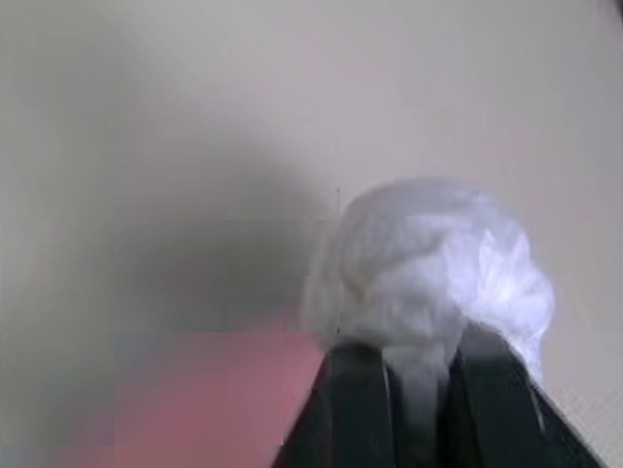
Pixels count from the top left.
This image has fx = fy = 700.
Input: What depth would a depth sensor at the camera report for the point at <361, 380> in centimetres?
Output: 7.2 centimeters.
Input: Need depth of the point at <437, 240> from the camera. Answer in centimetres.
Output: 8.7 centimeters.
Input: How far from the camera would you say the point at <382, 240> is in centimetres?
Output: 9.0 centimeters.
